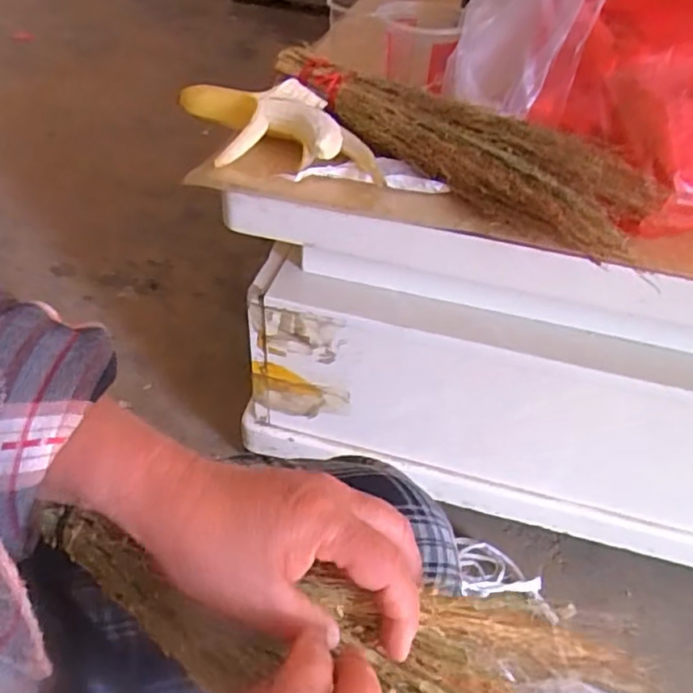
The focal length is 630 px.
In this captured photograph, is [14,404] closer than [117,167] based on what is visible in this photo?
Yes

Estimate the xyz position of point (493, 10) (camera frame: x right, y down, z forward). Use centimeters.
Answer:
(11.9, -27.3, 51.2)

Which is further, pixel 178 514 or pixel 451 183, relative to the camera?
pixel 451 183

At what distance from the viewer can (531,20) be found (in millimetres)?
492

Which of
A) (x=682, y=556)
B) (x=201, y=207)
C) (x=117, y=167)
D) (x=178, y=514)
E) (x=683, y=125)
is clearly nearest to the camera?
(x=178, y=514)

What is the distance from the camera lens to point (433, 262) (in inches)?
21.02

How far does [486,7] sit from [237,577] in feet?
1.571

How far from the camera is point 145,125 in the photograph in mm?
1565

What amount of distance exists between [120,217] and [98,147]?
1.105 ft

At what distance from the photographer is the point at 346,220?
0.513m

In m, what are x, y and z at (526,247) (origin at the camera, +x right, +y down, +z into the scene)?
(0.140, -0.077, 0.492)

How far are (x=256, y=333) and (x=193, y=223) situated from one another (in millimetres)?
668

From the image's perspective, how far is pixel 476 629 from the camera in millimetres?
270

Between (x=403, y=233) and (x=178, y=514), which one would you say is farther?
(x=403, y=233)

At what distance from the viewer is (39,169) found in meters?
1.441

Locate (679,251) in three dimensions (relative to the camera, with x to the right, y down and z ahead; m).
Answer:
(0.256, -0.073, 0.484)

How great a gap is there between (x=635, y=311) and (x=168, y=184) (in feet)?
3.475

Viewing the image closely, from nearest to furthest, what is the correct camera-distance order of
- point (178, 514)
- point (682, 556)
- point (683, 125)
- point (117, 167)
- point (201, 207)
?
point (178, 514), point (683, 125), point (682, 556), point (201, 207), point (117, 167)

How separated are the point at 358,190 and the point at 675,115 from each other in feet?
0.792

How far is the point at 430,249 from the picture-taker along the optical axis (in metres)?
0.525

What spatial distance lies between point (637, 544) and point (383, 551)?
57.0cm

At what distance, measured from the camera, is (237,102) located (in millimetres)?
541

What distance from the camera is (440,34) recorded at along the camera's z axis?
52.0 cm
